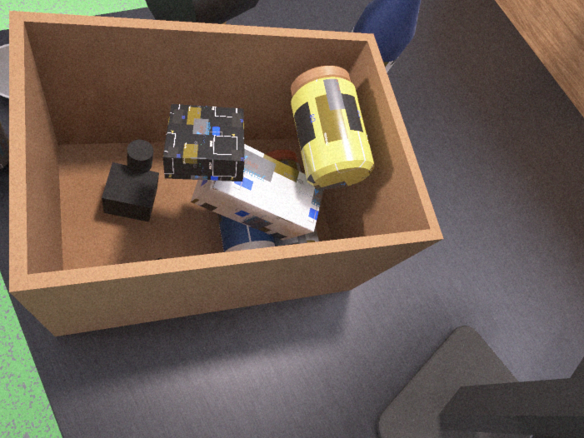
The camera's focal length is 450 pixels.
From where this photo was taken, how far away is the jar at x=330, y=128? 18.9 in
How far is the block at x=129, y=192 from the cap at x=139, y=156? 1.8 in
Distance of the box at x=264, y=197 from the lens? 19.5 in
Is it the case that pixel x=266, y=11 lies farther from the camera than the cap at x=139, y=156? Yes
